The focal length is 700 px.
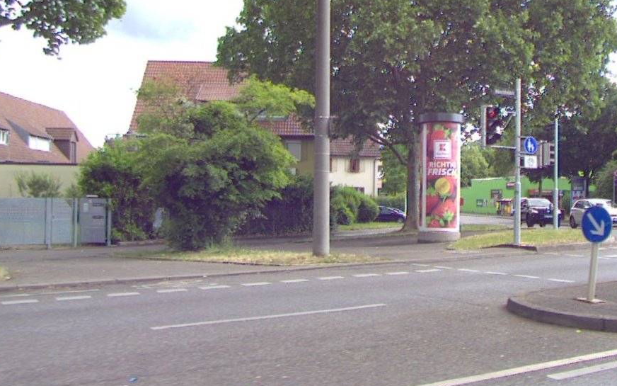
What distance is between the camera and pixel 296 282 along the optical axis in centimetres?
1041

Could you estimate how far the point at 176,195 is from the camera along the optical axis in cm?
2079

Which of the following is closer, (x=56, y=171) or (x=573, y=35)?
(x=573, y=35)

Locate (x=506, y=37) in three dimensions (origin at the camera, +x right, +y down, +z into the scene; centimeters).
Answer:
(672, -507, 2354)

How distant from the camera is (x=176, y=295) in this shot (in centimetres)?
911

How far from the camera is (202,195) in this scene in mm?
19938

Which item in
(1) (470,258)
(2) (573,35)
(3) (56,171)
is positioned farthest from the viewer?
(3) (56,171)

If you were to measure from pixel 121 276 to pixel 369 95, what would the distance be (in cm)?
1591

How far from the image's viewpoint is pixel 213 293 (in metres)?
9.27

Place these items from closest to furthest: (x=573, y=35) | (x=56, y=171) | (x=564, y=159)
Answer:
(x=573, y=35) → (x=56, y=171) → (x=564, y=159)

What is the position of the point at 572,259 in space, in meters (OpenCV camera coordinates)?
(5.02, 1.22, 13.30)

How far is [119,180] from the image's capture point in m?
27.2

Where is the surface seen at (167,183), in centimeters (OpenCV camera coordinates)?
(-416, -26, 2047)

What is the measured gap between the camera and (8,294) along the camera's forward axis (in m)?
9.41

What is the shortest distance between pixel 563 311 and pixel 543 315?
0.69 feet

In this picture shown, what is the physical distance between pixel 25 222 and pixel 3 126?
3304cm

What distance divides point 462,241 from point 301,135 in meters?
31.7

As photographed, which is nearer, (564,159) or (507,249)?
(507,249)

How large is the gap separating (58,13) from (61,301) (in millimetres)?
11356

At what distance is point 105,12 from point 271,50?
1171cm

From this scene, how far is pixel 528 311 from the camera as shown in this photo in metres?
7.64

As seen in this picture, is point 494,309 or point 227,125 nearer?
point 494,309

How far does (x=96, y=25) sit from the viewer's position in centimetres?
1780
